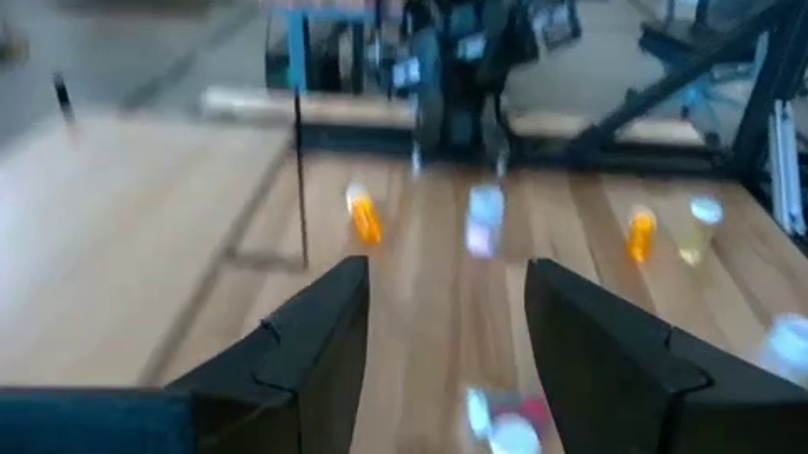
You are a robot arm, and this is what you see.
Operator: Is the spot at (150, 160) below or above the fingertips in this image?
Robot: The spot at (150, 160) appears above the fingertips in the image.
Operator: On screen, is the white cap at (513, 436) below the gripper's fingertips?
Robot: Yes.
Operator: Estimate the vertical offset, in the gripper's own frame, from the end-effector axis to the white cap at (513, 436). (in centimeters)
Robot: For the arm to point straight at the white cap at (513, 436), its up/down shift in gripper coordinates is 18.1 cm down.
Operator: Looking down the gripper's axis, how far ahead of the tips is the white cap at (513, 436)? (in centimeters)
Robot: The gripper's remaining advance to be level with the white cap at (513, 436) is 14.4 cm.
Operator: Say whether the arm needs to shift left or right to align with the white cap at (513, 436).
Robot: Relative to my fingers, the white cap at (513, 436) is on my right.
